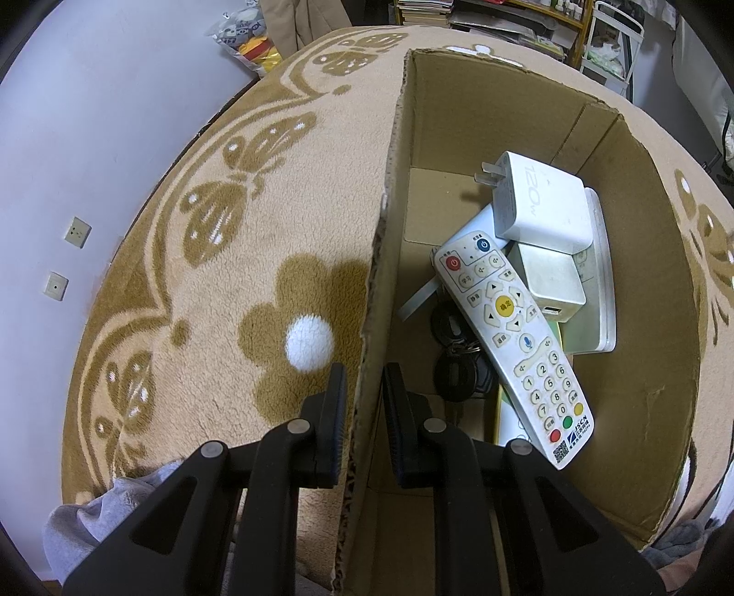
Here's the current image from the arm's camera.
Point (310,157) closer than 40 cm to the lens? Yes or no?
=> Yes.
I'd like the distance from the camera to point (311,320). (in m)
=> 0.184 m.
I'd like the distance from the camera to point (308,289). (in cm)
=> 19.1 cm.
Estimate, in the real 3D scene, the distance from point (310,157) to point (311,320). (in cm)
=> 15.0 cm.
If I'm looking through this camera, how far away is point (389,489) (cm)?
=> 14.9 cm.
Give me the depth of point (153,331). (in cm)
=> 21.5 cm.
